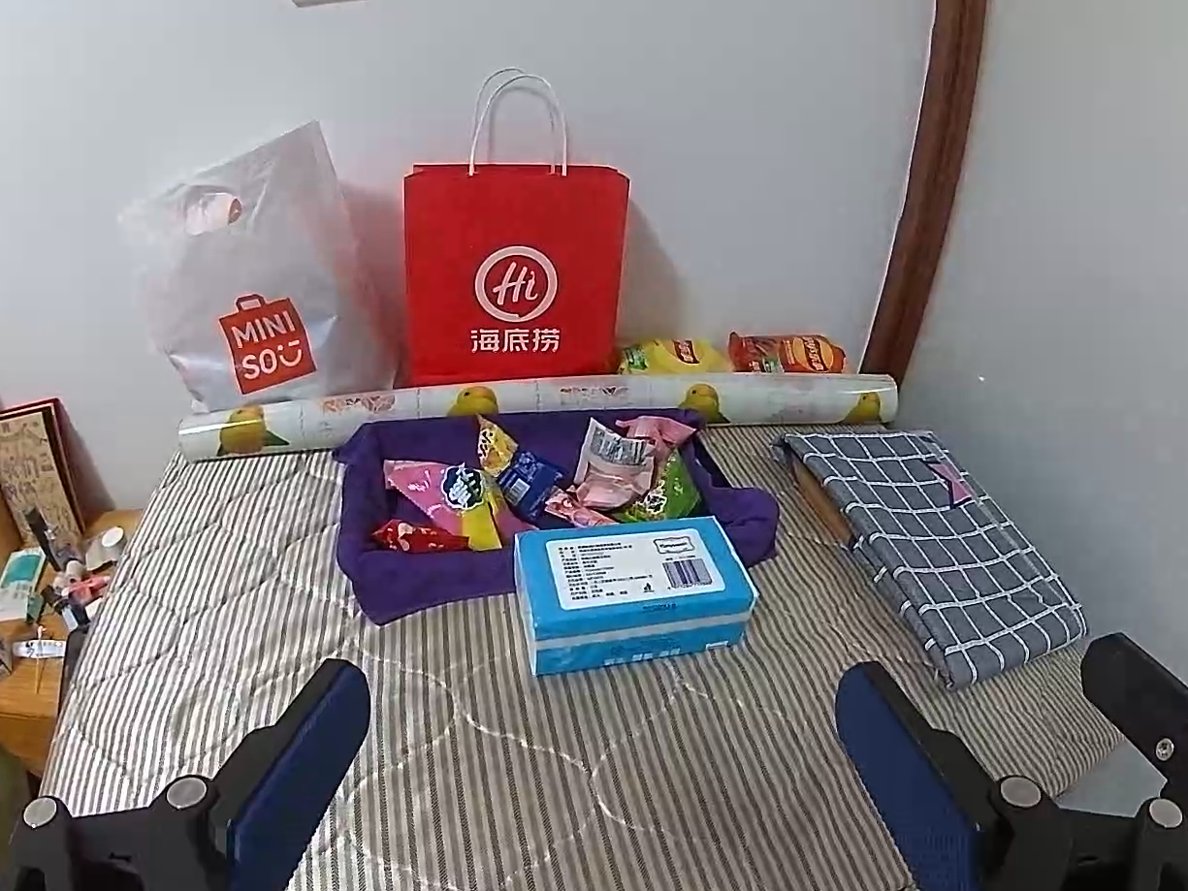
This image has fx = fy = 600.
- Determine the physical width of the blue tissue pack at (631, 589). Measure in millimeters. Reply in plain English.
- The blue tissue pack at (631, 589) measures 97 millimeters across.
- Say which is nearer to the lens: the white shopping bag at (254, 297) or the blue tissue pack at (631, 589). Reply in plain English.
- Of the white shopping bag at (254, 297) and the blue tissue pack at (631, 589), the lower depth value goes to the blue tissue pack.
